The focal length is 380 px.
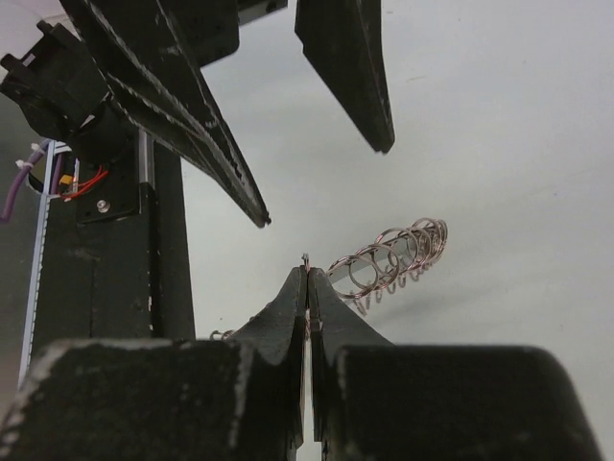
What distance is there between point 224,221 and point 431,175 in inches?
9.43

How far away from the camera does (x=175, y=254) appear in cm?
41.0

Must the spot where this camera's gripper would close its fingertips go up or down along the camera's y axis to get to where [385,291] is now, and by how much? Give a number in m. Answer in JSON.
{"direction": "down", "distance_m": 0.041}

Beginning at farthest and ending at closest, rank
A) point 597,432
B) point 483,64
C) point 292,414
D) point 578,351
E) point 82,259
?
point 483,64 > point 82,259 > point 578,351 > point 597,432 > point 292,414

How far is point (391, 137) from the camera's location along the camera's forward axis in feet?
0.539

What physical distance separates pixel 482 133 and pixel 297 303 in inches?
16.82

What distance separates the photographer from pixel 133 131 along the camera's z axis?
0.470 meters

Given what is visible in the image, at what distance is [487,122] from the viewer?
45.7 cm

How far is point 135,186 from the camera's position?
43.4 cm

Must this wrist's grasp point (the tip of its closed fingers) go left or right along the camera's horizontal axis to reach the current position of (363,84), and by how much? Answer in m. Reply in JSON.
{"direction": "right", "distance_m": 0.022}

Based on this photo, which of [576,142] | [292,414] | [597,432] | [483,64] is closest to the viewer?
[292,414]

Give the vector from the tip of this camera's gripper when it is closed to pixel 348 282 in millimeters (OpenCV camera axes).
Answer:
(39, 33, 232)

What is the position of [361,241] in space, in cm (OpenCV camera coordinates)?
(5.3, 0.9, 40.0)

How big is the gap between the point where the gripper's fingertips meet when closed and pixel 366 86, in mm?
80

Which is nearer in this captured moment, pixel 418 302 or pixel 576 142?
pixel 418 302

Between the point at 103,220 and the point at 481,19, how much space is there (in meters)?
0.572

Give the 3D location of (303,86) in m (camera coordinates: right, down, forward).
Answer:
(-0.010, -0.194, 0.497)

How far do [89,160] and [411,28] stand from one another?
46.3cm

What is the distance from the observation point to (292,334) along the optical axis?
0.082 metres

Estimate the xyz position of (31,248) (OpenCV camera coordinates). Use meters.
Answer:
(-0.317, 0.017, 0.419)

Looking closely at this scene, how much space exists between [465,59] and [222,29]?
17.46 inches

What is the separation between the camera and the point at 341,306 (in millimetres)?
101

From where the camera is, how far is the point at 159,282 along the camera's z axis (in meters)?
0.398

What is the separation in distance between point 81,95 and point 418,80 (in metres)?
0.393

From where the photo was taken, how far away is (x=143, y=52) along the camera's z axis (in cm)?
11.5

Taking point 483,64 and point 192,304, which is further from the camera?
point 483,64
